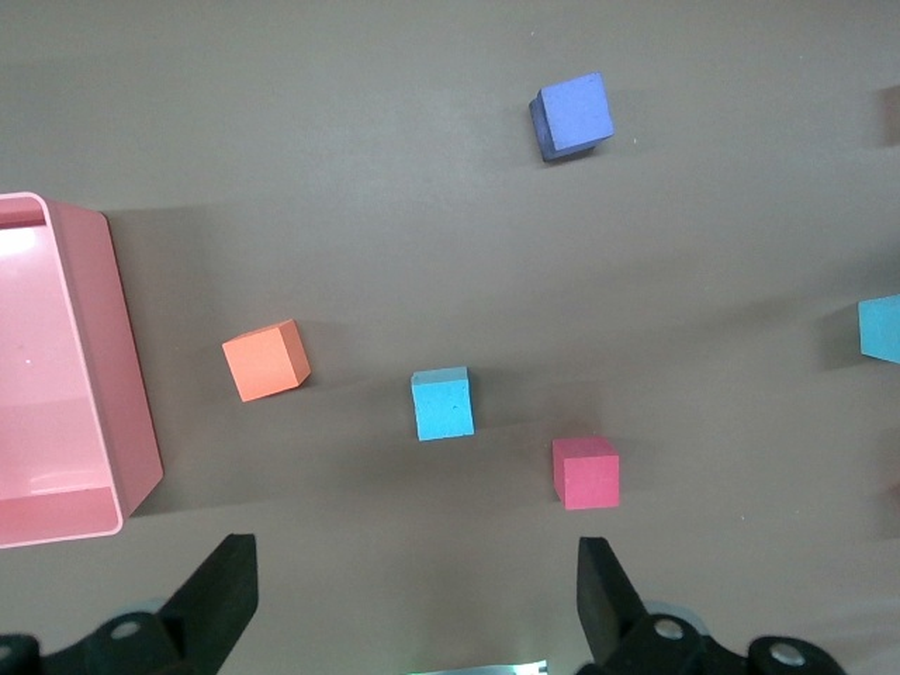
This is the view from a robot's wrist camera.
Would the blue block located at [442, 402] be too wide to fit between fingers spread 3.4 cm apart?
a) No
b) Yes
b)
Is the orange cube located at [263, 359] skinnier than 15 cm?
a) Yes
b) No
a)
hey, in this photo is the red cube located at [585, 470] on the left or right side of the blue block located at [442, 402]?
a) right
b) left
a)
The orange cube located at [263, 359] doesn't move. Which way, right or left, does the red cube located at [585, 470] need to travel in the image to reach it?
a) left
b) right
a)
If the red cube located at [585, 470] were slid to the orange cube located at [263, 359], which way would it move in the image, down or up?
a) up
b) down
a)
